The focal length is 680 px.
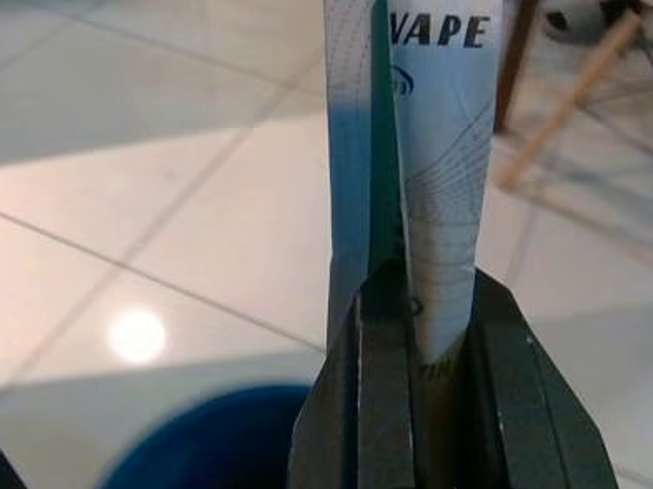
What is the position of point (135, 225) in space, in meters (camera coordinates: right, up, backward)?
(-0.299, 0.032, -1.087)

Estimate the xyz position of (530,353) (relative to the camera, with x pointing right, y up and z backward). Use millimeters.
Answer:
(23, -12, -77)

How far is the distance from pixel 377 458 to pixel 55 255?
105.9 centimetres

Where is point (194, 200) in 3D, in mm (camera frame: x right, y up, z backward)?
(-216, 74, -1127)

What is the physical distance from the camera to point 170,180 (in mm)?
1154

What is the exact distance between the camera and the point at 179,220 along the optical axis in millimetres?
1095

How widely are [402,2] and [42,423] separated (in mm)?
921

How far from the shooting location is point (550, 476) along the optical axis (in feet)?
0.217

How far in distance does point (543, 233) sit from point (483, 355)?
1.092m

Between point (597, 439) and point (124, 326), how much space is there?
95.2 cm

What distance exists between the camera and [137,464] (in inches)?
21.97

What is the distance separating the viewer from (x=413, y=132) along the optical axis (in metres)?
0.069

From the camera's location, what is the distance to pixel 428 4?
0.065 m

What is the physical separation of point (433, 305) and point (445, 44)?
0.029 m

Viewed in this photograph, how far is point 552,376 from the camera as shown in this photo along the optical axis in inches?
2.99

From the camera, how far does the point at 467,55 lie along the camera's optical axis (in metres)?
0.067

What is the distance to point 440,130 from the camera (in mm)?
69
